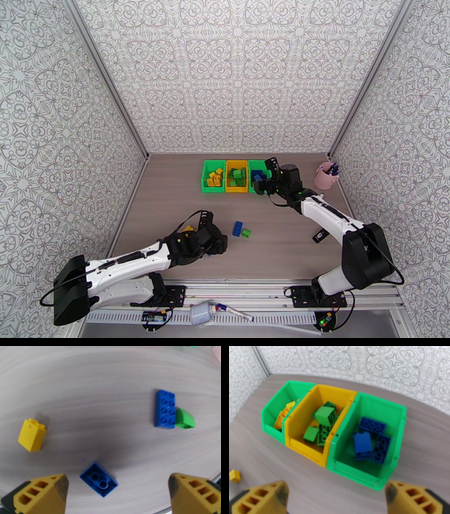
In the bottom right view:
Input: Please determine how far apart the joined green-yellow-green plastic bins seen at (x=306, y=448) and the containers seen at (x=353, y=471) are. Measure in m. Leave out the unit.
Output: 0.110
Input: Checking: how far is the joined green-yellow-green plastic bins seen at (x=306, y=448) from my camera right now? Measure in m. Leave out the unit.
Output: 0.250
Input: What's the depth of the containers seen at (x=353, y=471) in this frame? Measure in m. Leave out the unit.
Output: 0.217
